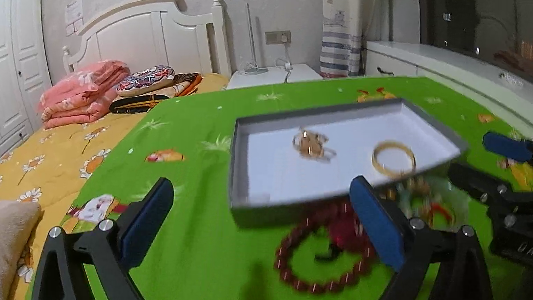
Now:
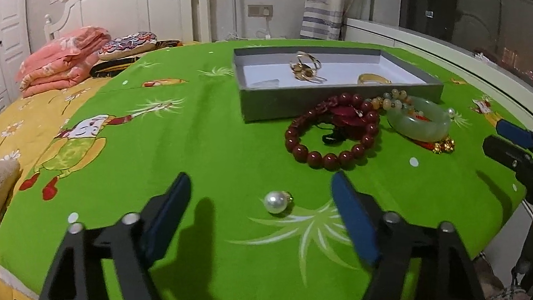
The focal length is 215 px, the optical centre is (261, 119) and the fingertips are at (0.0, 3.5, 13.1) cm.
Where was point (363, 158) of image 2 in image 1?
[355, 279]
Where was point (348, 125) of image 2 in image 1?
[343, 246]
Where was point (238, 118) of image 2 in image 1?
[232, 223]
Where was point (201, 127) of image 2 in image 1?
[195, 235]
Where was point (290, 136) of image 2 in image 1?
[279, 256]
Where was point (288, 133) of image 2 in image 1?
[278, 252]
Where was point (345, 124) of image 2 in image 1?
[340, 243]
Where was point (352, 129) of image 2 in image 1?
[347, 247]
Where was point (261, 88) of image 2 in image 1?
[251, 206]
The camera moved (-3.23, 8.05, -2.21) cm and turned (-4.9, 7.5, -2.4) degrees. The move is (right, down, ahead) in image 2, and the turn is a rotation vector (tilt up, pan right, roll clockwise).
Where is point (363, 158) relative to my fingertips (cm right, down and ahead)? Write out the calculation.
Match in image 1: (355, 279)
Lens distortion: too large to triangulate
Depth ≈ 15.6 cm
Right of the camera ≈ 8.1 cm
Down from the camera ≈ 3.1 cm
From the fingertips = (right, down, depth) - fingertips = (8.1, 3.1, 15.6) - (0.0, 3.5, 13.1) = (8.1, -0.4, 2.5) cm
Between the fingers? no
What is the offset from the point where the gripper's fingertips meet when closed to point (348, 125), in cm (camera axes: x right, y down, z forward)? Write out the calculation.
Match in image 1: (343, 246)
Lens distortion: too large to triangulate
Depth ≈ 16.9 cm
Right of the camera ≈ 7.2 cm
Down from the camera ≈ 0.5 cm
From the fingertips = (right, down, depth) - fingertips = (7.2, 0.5, 16.9) - (0.0, 3.5, 13.1) = (7.2, -3.0, 3.8) cm
Between the fingers? no
